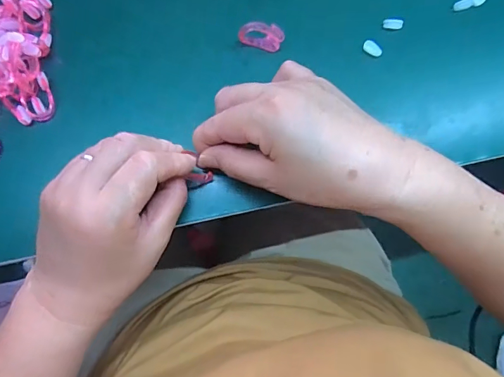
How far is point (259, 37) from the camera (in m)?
0.306
